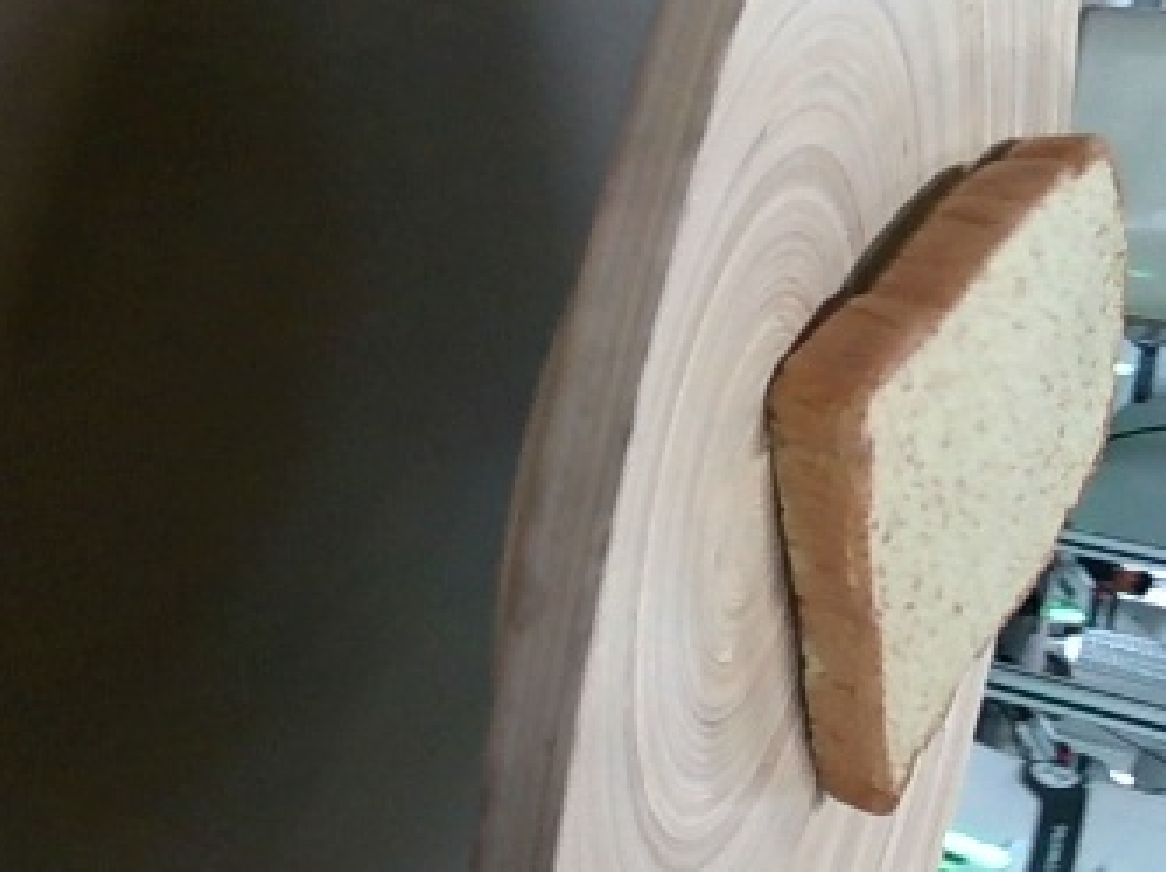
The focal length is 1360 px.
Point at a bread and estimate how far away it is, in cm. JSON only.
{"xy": [936, 400], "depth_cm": 24.3}
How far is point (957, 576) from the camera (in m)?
0.276
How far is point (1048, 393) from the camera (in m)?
0.293
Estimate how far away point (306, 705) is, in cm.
22.8
